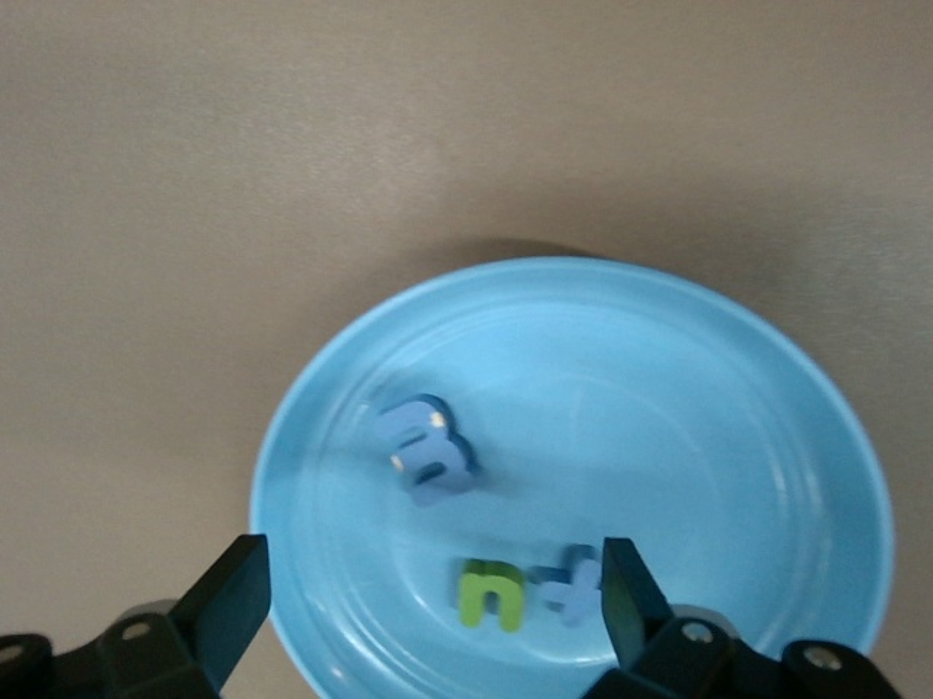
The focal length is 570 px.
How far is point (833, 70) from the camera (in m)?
0.158
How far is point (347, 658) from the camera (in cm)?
20.9
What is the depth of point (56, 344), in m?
0.210
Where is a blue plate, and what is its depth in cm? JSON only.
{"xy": [623, 401], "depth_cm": 18.3}
